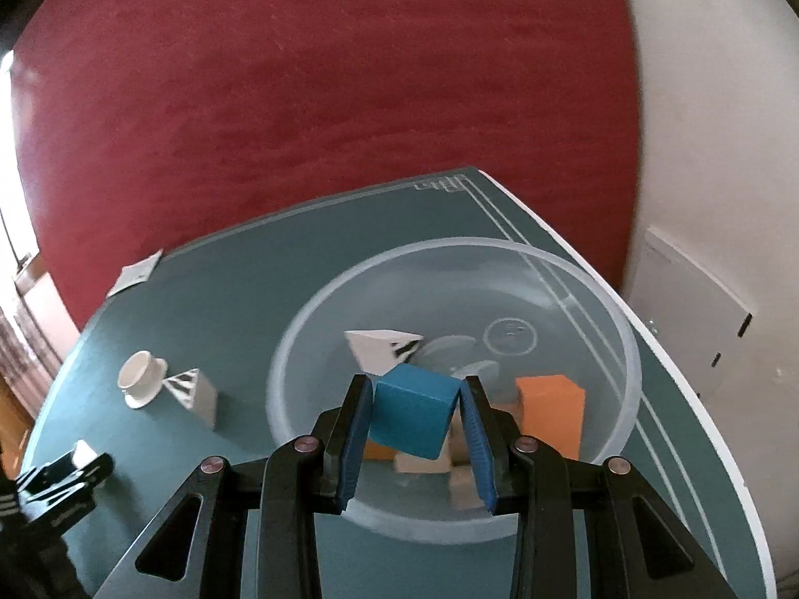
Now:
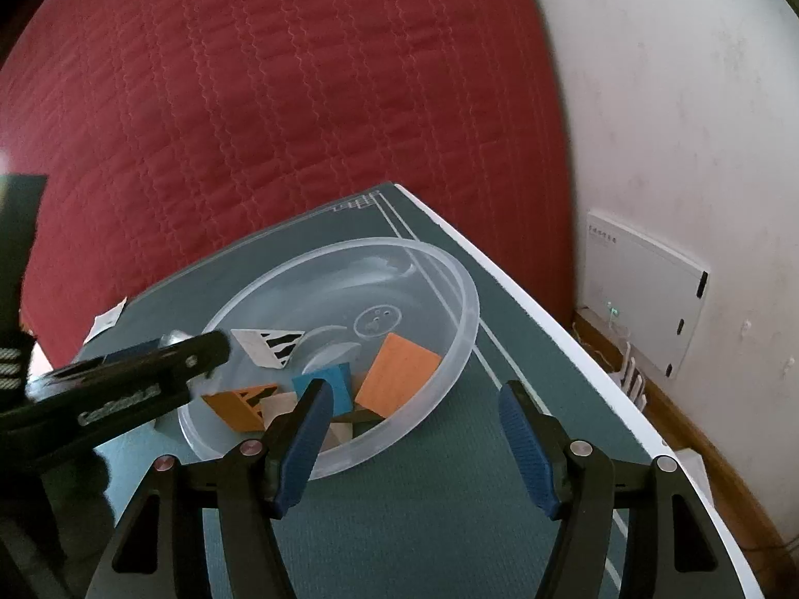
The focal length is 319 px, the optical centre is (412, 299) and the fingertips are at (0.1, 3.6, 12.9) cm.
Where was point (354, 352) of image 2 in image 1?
[491, 370]
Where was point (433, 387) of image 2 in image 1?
[620, 438]
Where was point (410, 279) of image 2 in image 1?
[541, 294]
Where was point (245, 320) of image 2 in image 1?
[350, 312]
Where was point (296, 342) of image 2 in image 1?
[415, 350]
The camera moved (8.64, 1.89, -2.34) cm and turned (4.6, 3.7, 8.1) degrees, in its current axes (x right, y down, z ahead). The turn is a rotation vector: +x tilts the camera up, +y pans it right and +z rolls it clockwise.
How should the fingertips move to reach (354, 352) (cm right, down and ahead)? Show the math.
Match in image 1: (491, 370)
Lens distortion: small
Corrected for the turn = (491, 370) rotated by (-4.6, -3.7, -8.1) degrees = (482, 386)
Shift in x = 482 - 354 = 128 px
Pixels from centre = 482 - 412 = 70 px
Depth = (focal length * move right - pixels from centre * move ahead) / shift = (319 * 8.64 - 70 * (-2.34)) / 128 = (2756.16 - (-163.8)) / 128 = 2919.96 / 128 = 22.8 cm
Right of the camera ≈ -4.3 cm
Down from the camera ≈ 3.9 cm
Offset = (right, down, depth) - fingertips = (-4.3, 3.9, 22.8) - (0.1, 3.6, 12.9) = (-4.4, 0.3, 9.9) cm
Is that point where the fingertips would close? no
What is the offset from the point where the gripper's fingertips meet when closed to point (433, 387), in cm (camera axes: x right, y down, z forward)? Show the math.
Match in image 1: (620, 438)
Lens distortion: too large to triangulate
Estimated depth ≈ 13.9 cm
Right of the camera = (x - centre x) * depth / focal length = (433 - 412) * 13.9 / 319 = 0.9 cm
Down from the camera = (y - centre y) * depth / focal length = (387 - 299) * 13.9 / 319 = 3.8 cm
Offset = (right, down, depth) - fingertips = (0.9, 3.8, 13.9) - (0.1, 3.6, 12.9) = (0.8, 0.2, 1.0) cm
Is that point where the fingertips would close? maybe
